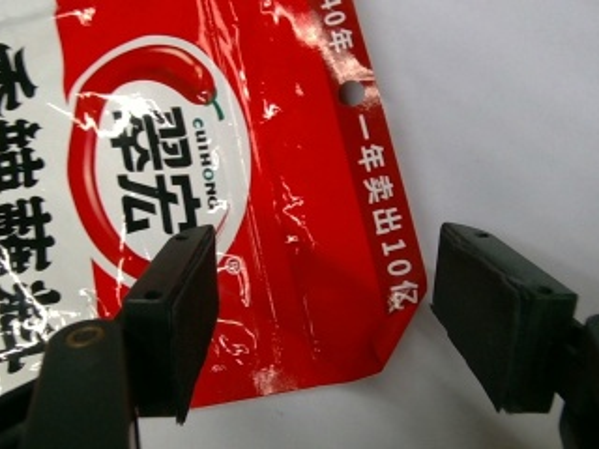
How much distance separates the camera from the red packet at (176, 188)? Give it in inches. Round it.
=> Somewhere near 5 inches.
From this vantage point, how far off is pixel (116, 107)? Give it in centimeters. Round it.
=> Depth: 14 centimeters.
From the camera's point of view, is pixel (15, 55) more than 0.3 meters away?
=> No.
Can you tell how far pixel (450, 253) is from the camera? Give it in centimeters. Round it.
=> Its depth is about 9 centimeters.
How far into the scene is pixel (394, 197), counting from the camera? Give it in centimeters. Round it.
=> Roughly 11 centimeters from the viewpoint.
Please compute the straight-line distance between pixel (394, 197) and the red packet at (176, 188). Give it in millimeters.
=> That's roughly 68 millimeters.
